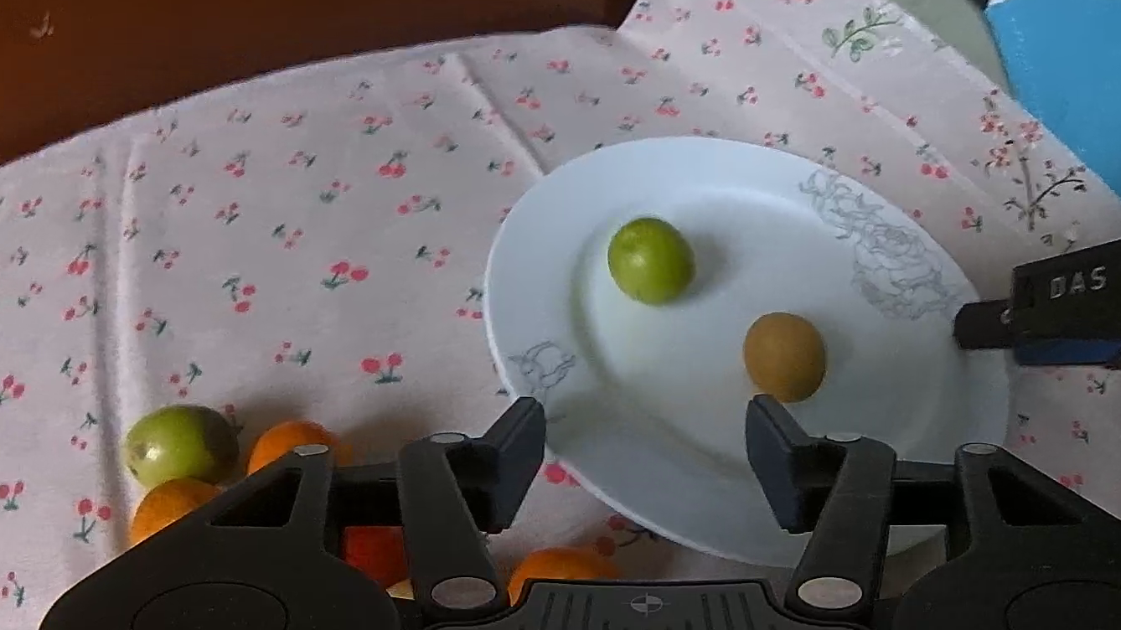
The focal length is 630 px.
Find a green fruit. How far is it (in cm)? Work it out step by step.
Pixel: (652, 260)
Edge pixels: (619, 230), (683, 294)
Apparent span = √((683 - 619)² + (294 - 230)²) = 91 px
True span ≈ 3.2 cm
Depth = focal length · true span / apparent span = 630 · 3.2 / 91 = 22.2 cm
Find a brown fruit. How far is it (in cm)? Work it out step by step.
Pixel: (783, 355)
Edge pixels: (742, 358), (826, 358)
Apparent span = 826 - 742 = 84 px
True span ≈ 2.8 cm
Depth = focal length · true span / apparent span = 630 · 2.8 / 84 = 21.0 cm
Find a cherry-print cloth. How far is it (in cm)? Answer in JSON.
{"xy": [312, 183], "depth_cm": 24.1}
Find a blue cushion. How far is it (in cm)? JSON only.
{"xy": [1066, 15], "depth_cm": 19.9}
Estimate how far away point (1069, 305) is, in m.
0.133
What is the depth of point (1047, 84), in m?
0.215
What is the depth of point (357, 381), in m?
0.183
